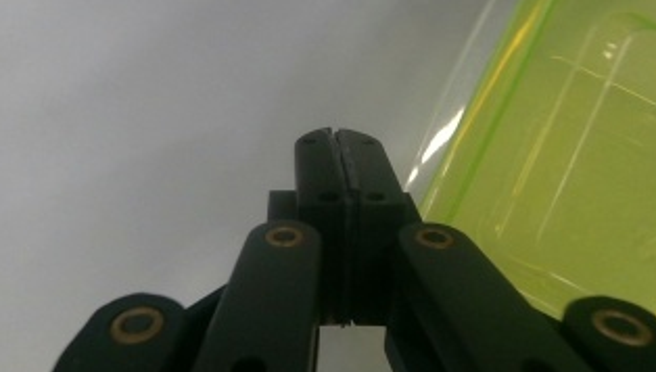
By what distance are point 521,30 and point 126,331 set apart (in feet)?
0.486

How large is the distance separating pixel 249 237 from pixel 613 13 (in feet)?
0.487

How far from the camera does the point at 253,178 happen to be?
140mm

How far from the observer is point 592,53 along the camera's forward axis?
0.153m

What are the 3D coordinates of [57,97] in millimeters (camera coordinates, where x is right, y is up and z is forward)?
(-86, 28, 139)

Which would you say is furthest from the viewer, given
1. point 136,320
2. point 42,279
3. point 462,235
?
point 42,279

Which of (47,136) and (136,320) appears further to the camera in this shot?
(47,136)

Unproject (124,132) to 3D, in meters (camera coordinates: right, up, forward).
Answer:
(-0.064, 0.017, 0.139)

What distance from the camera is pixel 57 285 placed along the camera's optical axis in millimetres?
133

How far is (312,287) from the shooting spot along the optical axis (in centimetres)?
6.6

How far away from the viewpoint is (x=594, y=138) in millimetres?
151

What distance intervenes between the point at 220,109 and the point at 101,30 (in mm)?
47

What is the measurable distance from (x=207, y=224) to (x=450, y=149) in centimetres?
8.1

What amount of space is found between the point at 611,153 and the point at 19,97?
191 mm

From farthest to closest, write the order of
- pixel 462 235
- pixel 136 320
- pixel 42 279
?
pixel 42 279 → pixel 462 235 → pixel 136 320

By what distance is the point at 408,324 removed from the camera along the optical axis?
76 millimetres

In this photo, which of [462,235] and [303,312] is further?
[462,235]

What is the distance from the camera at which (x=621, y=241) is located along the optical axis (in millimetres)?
141

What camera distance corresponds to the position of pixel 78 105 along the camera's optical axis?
139 millimetres

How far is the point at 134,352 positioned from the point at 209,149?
92 millimetres

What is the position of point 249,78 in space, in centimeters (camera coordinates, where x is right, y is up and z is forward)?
(-2.5, 3.4, 14.2)

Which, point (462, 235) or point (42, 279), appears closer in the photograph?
point (462, 235)

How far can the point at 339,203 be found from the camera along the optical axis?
0.279 feet
